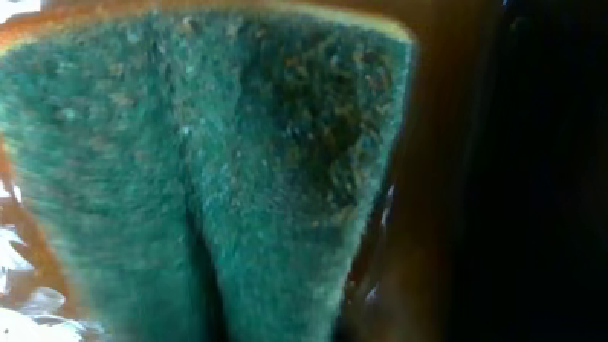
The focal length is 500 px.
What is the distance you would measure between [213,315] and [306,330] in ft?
0.050

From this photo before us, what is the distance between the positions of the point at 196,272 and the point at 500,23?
64 millimetres

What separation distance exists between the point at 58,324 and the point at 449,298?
73mm

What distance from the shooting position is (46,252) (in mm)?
81

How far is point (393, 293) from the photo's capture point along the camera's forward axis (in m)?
0.101

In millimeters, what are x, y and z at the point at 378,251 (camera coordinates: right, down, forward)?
(14, 15, 97)

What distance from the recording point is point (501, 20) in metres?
0.085

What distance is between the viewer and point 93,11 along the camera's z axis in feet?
0.231

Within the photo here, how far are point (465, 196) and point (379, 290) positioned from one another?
0.080 feet

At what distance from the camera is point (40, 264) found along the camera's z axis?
0.082 m

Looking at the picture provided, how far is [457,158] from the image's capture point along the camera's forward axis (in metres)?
0.093

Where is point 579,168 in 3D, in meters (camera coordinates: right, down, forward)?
(0.039, 0.000, 0.077)

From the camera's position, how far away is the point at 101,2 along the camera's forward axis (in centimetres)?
7.1

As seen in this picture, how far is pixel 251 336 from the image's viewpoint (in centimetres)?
8.0

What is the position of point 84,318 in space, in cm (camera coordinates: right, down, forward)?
(-4.0, 2.7, 8.7)

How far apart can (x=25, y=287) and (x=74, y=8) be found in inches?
1.94

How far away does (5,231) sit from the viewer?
7.8 centimetres
